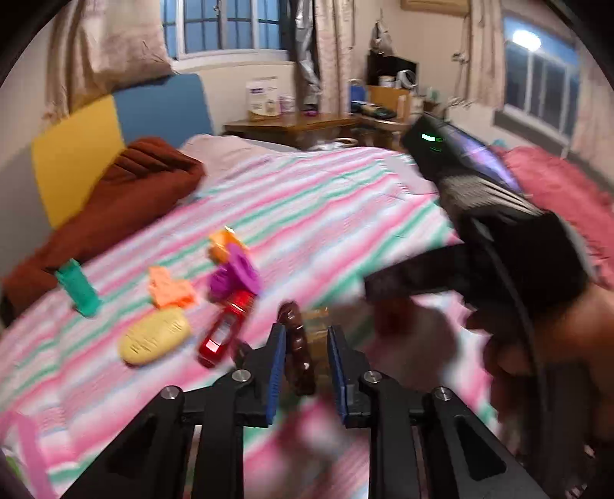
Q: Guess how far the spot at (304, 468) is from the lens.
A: 11.1 centimetres
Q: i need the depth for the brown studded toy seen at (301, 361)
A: 12.5 centimetres
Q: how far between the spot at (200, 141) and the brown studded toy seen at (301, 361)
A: 86.9 centimetres
